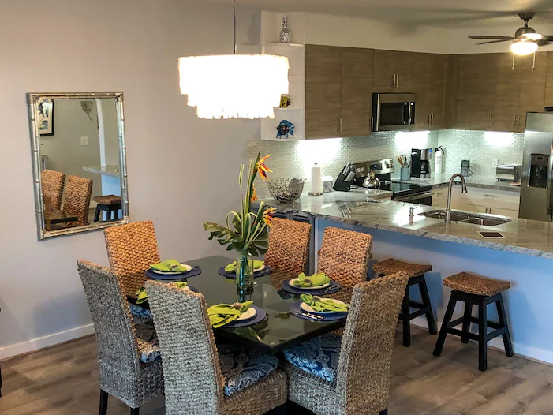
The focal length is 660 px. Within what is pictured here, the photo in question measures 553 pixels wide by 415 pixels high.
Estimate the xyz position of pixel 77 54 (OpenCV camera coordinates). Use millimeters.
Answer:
(-1444, -1114, 4903)

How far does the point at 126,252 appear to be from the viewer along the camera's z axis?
14.3 feet

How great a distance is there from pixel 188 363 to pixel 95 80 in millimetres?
2721

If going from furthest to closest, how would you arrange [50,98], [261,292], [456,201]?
[456,201] → [50,98] → [261,292]

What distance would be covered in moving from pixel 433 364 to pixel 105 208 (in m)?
2.73

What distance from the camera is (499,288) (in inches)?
178

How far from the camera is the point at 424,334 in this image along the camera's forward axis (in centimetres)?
520

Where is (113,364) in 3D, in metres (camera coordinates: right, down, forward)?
(-0.86, 0.83, 3.51)

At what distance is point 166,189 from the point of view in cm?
555

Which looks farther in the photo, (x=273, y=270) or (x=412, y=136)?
(x=412, y=136)

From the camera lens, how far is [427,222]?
16.5 feet

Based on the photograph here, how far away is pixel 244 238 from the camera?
373cm

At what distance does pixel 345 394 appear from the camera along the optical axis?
124 inches

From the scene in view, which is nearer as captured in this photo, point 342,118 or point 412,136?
point 342,118

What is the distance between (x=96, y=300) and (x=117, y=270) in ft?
2.93

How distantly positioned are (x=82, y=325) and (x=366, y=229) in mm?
2417

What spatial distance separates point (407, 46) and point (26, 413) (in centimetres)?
522

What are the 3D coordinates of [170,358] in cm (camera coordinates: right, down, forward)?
(-51, 73, 318)

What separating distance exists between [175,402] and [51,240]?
7.11 ft

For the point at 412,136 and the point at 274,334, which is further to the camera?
the point at 412,136

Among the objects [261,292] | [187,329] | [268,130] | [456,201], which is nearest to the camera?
[187,329]

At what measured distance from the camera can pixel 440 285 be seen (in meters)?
5.23

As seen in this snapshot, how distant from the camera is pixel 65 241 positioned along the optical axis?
5001mm
